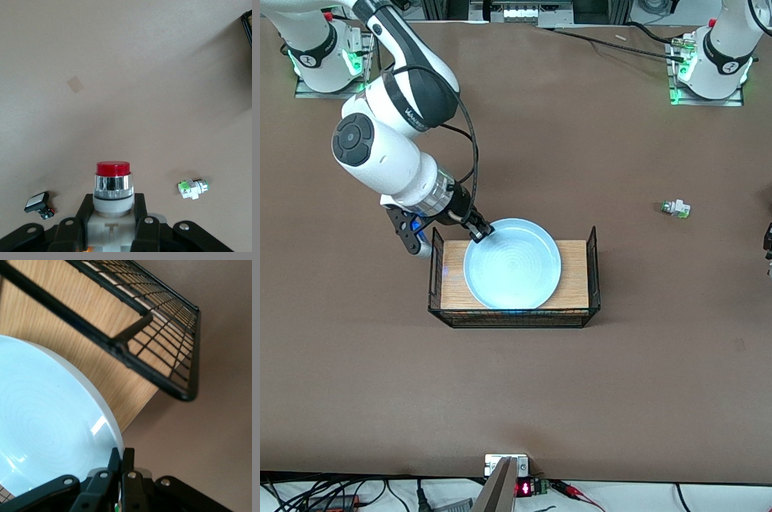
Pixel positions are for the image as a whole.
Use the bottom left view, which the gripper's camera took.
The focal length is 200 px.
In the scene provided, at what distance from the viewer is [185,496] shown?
0.096 metres

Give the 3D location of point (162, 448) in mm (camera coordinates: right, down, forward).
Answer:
(74, 128, 413)

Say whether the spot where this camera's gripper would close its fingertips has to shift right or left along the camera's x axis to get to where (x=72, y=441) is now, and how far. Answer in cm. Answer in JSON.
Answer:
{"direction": "left", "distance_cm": 4.7}

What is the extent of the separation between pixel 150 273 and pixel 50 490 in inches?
10.92

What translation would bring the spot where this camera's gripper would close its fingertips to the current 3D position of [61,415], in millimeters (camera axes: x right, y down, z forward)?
(-53, -35, 11)

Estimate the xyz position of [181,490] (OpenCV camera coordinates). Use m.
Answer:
(0.028, 0.053, 0.102)

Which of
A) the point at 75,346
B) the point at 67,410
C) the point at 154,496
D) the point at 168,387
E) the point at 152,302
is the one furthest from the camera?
the point at 75,346

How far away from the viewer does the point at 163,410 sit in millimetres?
370

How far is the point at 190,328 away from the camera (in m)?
0.172

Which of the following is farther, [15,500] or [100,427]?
[100,427]

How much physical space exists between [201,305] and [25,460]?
0.288 meters

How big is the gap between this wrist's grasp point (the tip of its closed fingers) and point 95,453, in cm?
2.8

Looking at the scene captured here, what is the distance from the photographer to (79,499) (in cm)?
9.2

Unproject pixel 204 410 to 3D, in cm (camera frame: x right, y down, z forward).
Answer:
(13.7, 4.3, 34.5)

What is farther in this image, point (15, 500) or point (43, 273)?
point (43, 273)

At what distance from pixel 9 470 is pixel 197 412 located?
0.934ft

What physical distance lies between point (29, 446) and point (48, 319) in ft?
0.414

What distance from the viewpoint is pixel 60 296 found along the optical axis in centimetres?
16.0

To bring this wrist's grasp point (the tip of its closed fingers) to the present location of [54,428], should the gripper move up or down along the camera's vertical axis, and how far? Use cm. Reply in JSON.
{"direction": "up", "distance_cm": 2.2}

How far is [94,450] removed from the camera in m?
0.175

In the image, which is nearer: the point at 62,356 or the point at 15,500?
the point at 15,500

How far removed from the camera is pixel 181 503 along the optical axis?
0.093 meters

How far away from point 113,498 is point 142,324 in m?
0.097

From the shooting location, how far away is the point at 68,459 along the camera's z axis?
19.6 cm

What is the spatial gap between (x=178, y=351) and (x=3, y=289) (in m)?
0.167

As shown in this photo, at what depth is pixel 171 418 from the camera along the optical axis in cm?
37.3

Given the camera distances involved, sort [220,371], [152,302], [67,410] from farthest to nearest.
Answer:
[220,371] > [67,410] > [152,302]
